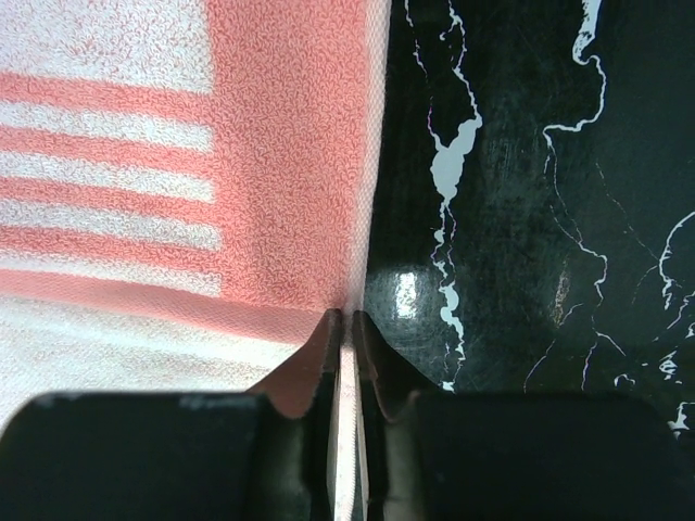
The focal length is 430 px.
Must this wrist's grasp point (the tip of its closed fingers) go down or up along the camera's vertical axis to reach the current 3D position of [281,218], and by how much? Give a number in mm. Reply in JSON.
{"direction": "up", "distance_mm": 35}

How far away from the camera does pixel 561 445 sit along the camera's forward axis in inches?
1.23

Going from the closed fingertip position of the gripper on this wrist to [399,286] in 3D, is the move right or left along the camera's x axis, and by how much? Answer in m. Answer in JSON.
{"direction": "right", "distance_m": 0.020}

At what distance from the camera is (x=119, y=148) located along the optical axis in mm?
144

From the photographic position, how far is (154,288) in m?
0.17

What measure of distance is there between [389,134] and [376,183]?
0.02 m

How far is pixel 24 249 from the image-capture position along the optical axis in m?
0.17

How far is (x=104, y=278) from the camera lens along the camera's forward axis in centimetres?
16.7

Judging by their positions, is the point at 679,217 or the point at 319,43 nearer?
the point at 319,43

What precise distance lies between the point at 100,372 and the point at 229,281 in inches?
3.43

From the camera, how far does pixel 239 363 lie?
0.594ft

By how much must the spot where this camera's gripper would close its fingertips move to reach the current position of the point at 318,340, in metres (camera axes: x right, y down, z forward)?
(-0.007, 0.001, -0.032)

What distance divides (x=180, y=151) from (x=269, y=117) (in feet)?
0.11

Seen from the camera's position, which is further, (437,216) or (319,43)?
(437,216)

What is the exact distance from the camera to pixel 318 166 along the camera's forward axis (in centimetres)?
13.8

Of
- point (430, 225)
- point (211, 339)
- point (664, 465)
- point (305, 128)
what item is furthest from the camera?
point (211, 339)

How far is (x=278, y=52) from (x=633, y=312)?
0.517ft

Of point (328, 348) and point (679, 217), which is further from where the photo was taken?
point (679, 217)

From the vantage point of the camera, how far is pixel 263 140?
0.449ft

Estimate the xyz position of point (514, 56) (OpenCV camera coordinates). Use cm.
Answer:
(4.9, -6.4, 12.8)

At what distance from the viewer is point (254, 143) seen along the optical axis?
0.14 m

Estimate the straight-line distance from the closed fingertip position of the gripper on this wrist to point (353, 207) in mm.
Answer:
39

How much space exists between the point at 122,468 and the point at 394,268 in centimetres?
13.8

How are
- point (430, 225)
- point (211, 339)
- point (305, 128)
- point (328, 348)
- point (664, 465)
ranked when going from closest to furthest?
point (664, 465) → point (328, 348) → point (305, 128) → point (430, 225) → point (211, 339)

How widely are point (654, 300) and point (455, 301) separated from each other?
7.4 cm

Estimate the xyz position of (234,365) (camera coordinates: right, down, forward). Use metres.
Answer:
(-0.050, 0.043, 0.182)

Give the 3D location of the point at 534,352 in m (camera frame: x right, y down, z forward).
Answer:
(0.075, 0.036, 0.174)
